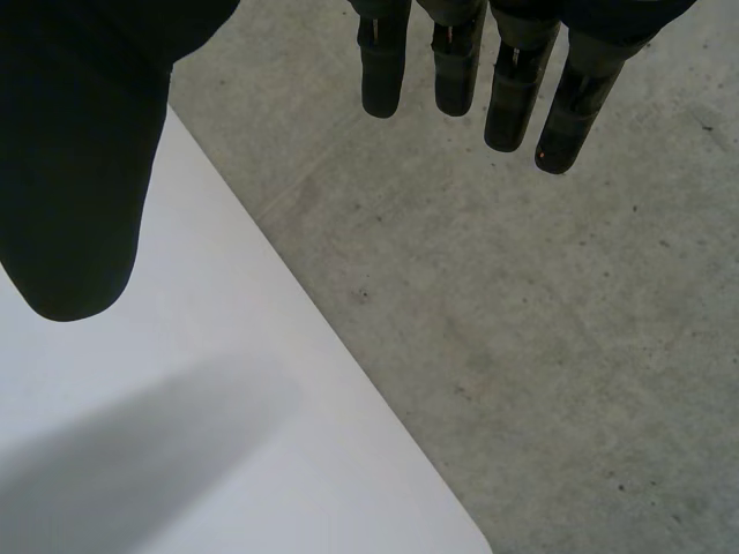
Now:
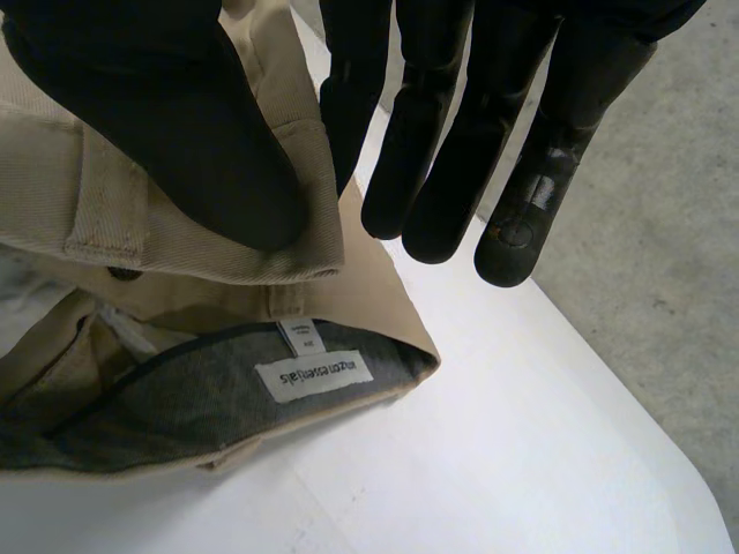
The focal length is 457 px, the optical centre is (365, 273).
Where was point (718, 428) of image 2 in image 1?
[505, 505]
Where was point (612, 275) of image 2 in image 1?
[422, 363]
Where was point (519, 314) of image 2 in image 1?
[328, 398]
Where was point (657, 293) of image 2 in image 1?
[457, 381]
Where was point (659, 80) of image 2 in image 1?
[456, 201]
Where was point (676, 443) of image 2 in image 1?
[473, 519]
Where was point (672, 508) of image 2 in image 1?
out of view
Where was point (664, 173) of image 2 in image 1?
[461, 278]
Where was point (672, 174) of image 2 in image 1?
[467, 280]
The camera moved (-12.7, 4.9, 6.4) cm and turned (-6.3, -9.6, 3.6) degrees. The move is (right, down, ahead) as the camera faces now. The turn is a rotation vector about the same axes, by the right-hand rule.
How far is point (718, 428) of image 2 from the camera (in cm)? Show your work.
Same point in image 1: (505, 505)
Lens distortion: small
Corrected for the turn = (505, 505) rotated by (6.3, 9.6, -3.6) degrees = (598, 447)
Parallax in x = 598 - 718 = -120 px
Pixels from centre = 598 - 365 = 233 px
Depth = (focal length * move right - pixels from centre * move ahead) / parallax = (457 * (-12.7) - 233 * 6.4) / (-120) = (-5803.9 - 1491.2) / (-120) = -7295.1 / (-120) = 60.8 cm
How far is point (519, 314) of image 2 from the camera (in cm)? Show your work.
Same point in image 1: (328, 398)
Lens distortion: small
Corrected for the turn = (328, 398) rotated by (6.3, 9.6, -3.6) degrees = (411, 345)
Parallax in x = 411 - 519 = -108 px
Pixels from centre = 411 - 365 = 46 px
Depth = (focal length * move right - pixels from centre * move ahead) / parallax = (457 * (-12.7) - 46 * 6.4) / (-108) = (-5803.9 - 294.4) / (-108) = -6098.3 / (-108) = 56.5 cm
